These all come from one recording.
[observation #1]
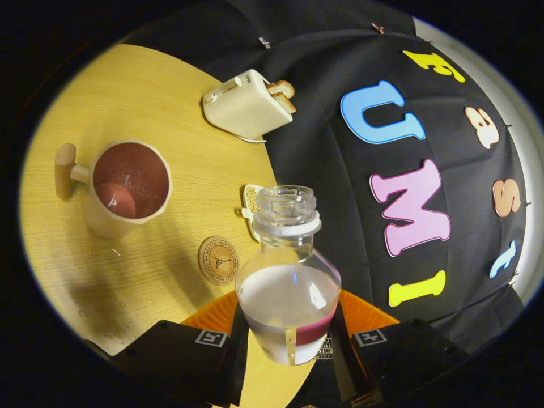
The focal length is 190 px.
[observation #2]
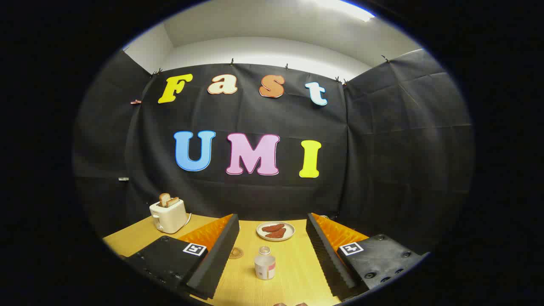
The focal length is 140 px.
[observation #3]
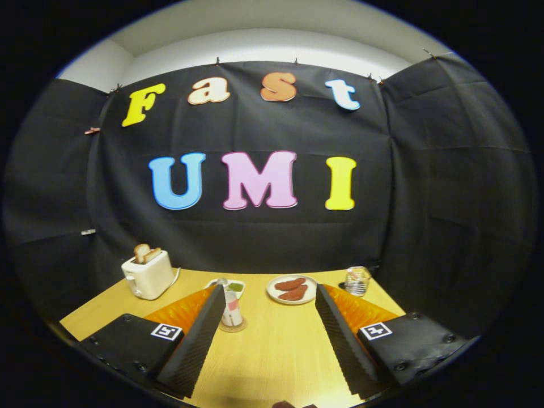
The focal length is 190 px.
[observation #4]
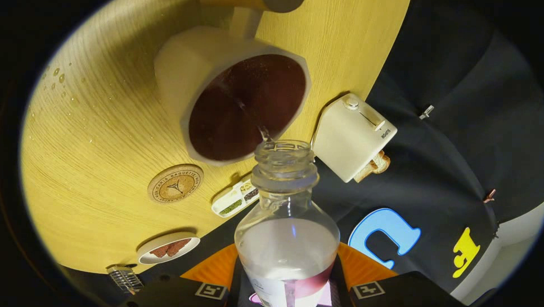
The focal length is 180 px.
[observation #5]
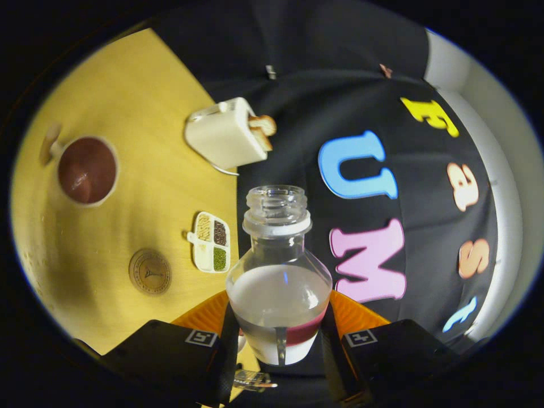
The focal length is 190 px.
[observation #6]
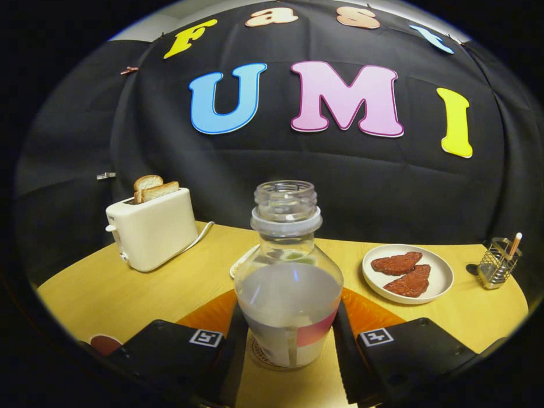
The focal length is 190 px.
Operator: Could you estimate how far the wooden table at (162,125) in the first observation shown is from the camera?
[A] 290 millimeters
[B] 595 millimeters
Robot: A
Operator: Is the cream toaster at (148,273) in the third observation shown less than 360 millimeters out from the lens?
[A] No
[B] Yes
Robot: A
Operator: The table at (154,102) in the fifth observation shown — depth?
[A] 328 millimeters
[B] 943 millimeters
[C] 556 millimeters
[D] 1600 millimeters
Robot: A
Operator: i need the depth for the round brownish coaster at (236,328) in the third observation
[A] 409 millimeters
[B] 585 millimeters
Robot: A
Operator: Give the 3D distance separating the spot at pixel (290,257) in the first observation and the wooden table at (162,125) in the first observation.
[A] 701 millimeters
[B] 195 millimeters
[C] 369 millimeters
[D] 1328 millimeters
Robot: C
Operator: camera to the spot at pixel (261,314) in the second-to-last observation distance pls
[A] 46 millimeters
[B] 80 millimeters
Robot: B
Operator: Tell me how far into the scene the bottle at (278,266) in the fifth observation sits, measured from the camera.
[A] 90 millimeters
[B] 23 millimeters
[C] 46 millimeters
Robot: A
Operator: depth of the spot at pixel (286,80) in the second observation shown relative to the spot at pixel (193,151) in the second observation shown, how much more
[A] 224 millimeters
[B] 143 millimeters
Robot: B
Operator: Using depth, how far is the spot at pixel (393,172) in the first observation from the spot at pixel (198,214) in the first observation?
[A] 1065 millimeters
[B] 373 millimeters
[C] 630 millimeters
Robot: C
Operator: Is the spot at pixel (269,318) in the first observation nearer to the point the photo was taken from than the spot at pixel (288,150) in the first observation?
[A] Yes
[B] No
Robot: A
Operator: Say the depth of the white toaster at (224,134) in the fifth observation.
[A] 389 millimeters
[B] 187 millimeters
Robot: A
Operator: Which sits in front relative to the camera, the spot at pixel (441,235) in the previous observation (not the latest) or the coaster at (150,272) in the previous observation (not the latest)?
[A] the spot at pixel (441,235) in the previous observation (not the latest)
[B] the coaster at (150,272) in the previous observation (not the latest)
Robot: B
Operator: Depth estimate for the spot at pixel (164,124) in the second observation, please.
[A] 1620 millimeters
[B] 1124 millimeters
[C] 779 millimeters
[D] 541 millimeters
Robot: C
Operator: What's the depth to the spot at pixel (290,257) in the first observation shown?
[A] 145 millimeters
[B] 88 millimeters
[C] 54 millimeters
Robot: B
